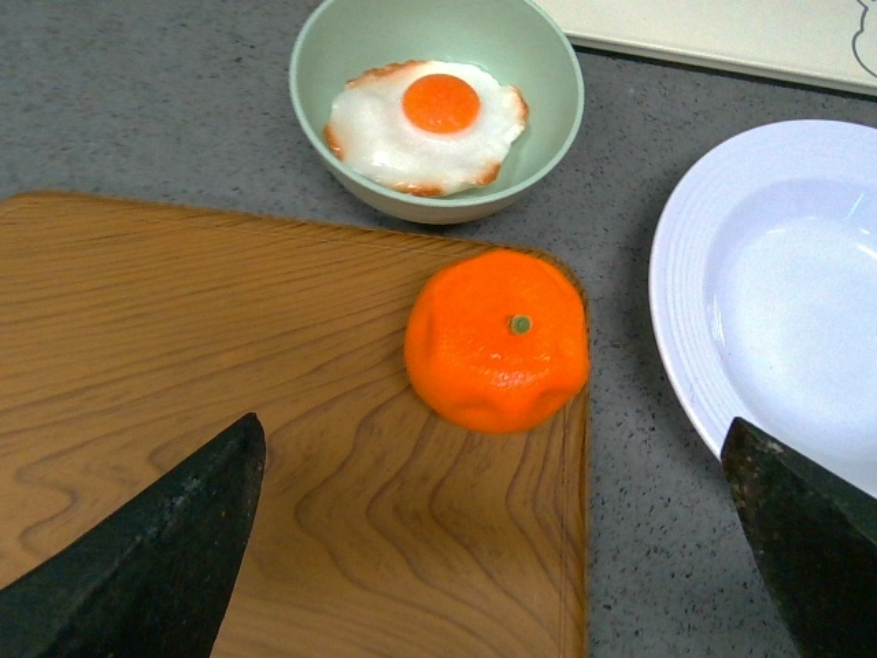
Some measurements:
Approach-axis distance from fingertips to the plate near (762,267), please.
7.3 inches in the pointing direction.
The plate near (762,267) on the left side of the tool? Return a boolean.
False
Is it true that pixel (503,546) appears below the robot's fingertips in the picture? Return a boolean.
True.
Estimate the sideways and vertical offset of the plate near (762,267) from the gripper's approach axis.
It's 6.3 inches right and 1.7 inches down.
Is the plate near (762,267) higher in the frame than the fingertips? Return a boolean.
True.
